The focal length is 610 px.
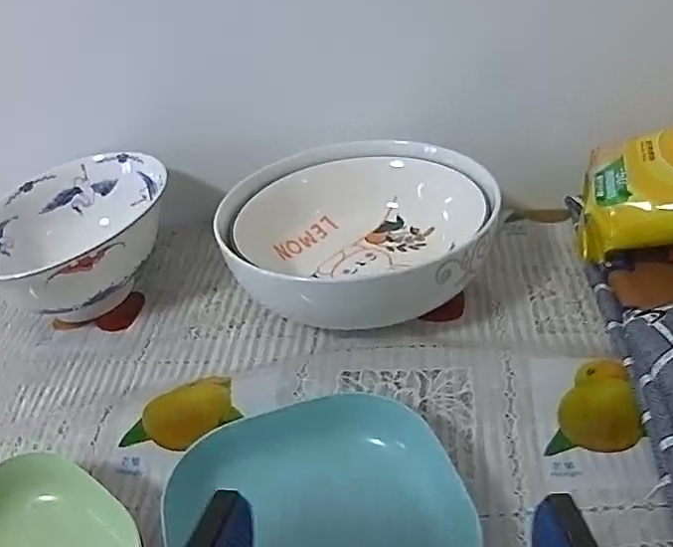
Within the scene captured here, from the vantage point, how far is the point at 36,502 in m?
0.30

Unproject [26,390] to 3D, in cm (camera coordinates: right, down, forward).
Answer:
(-22.7, 7.8, 40.1)

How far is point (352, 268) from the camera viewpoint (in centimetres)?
44.1

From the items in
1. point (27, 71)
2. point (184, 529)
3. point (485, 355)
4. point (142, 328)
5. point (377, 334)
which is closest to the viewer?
point (184, 529)

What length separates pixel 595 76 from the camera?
0.46 meters

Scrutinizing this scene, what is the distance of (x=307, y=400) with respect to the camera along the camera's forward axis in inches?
12.79

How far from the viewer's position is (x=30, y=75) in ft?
1.61

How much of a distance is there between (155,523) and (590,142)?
442 mm

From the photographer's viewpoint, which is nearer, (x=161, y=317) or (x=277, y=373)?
(x=277, y=373)

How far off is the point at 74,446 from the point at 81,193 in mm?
255

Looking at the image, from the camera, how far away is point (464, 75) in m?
0.47

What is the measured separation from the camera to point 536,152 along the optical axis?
49.8 centimetres

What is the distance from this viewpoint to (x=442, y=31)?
452 millimetres

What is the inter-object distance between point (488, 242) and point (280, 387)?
0.513 ft

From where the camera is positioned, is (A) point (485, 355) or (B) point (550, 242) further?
(B) point (550, 242)

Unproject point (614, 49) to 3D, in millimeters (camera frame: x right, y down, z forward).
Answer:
(220, -189, 441)

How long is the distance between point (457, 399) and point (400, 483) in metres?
0.07

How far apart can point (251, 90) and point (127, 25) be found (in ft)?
0.40

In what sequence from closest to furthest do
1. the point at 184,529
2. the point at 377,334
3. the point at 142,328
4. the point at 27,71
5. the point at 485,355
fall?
the point at 184,529
the point at 485,355
the point at 377,334
the point at 142,328
the point at 27,71

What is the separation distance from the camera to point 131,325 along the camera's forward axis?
447mm

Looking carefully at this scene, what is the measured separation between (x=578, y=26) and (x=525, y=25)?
43 mm

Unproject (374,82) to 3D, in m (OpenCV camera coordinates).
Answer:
(0.028, -0.156, 0.482)

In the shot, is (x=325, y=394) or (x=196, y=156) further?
(x=196, y=156)
